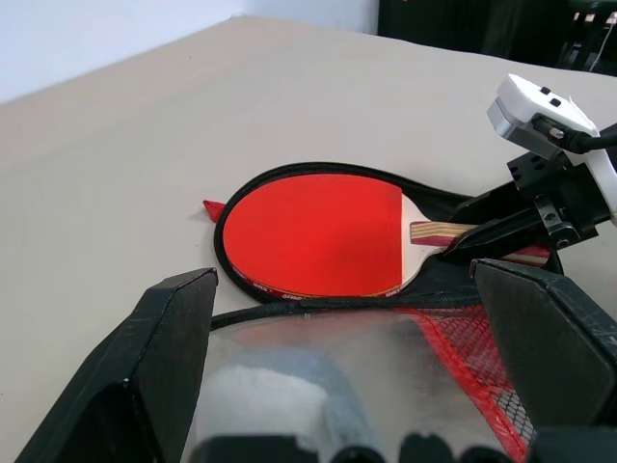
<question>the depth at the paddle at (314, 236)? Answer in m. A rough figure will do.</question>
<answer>0.30 meters</answer>
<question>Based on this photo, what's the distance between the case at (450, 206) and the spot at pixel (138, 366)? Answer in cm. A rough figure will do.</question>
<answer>31 centimeters</answer>
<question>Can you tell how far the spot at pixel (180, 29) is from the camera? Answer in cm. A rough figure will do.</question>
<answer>72 centimeters</answer>
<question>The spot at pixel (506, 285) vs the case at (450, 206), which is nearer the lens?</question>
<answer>the spot at pixel (506, 285)</answer>
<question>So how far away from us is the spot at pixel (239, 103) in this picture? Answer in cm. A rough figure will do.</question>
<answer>48 centimeters</answer>
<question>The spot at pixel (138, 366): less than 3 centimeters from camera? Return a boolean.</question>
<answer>false</answer>
